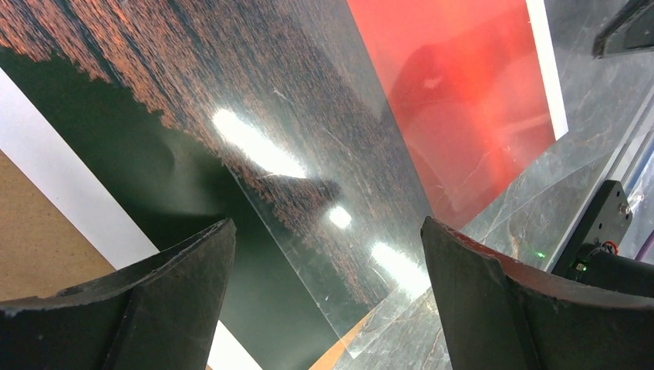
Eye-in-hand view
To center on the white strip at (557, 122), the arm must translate right.
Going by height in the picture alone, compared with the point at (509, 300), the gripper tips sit higher.
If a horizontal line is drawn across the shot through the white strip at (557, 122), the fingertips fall below it.
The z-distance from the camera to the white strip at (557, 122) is 26.9 cm.
